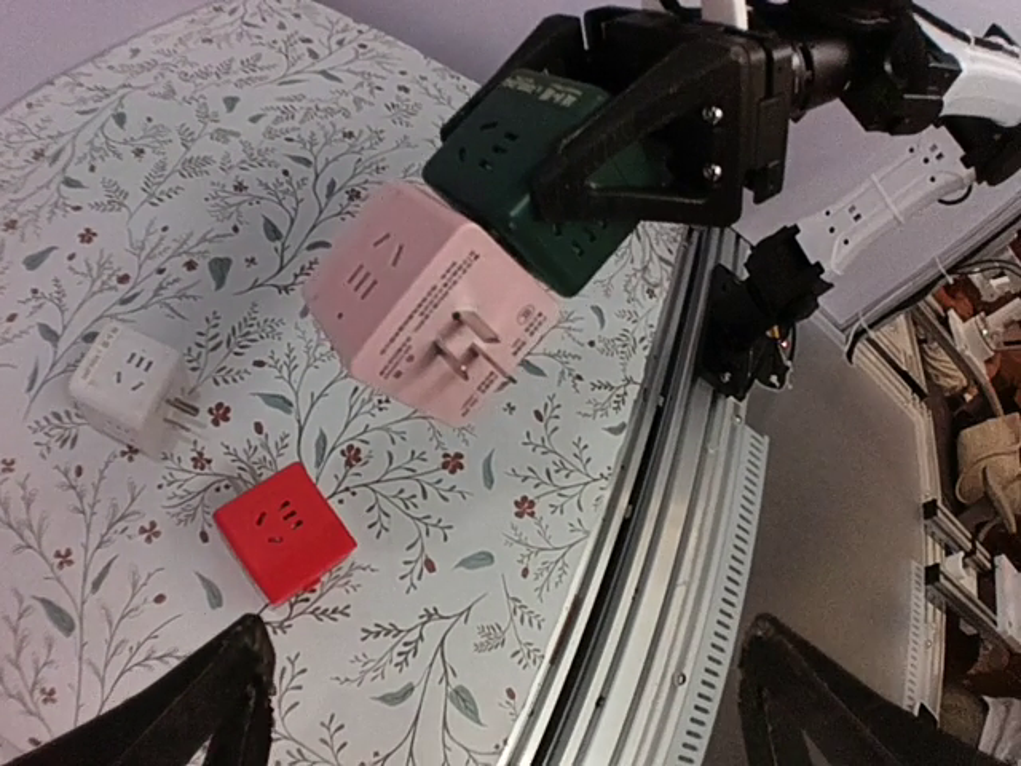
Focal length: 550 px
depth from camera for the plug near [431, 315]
It's about 16.4 centimeters away.

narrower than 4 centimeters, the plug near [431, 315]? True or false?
False

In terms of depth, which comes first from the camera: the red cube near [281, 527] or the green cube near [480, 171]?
It looks like the green cube is nearer.

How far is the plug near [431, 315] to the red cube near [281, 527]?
Around 17.0 centimeters, point to point.

